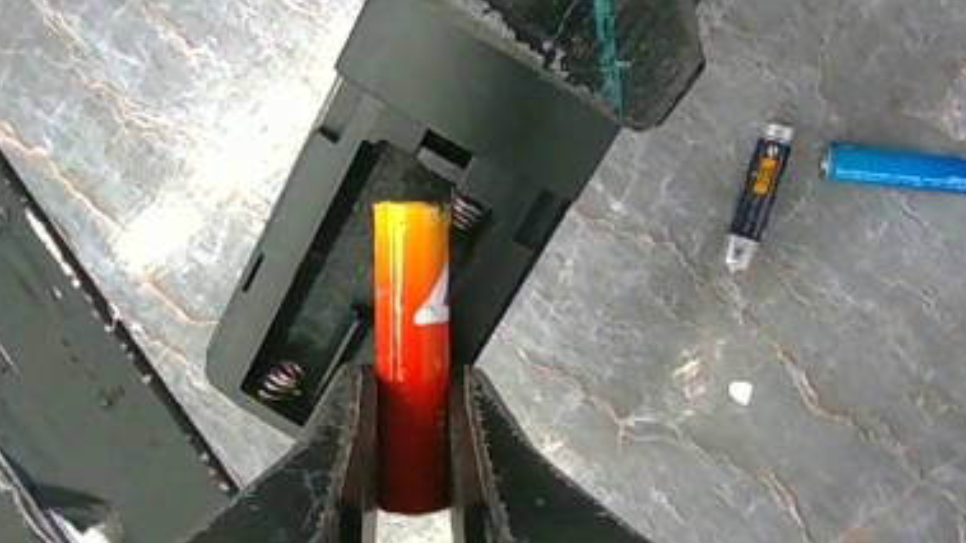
I need the length of the orange battery @ (411, 230). Report lengths in centimetres. Round it. Just the number.
4

Depth-wise, the orange battery @ (411, 230) or the blue battery @ (847, 161): which comes first?
orange battery

how far is it the blue battery @ (847, 161) to the orange battery @ (411, 230)
Report lengths in centimetres. Round it. Just the number.
19

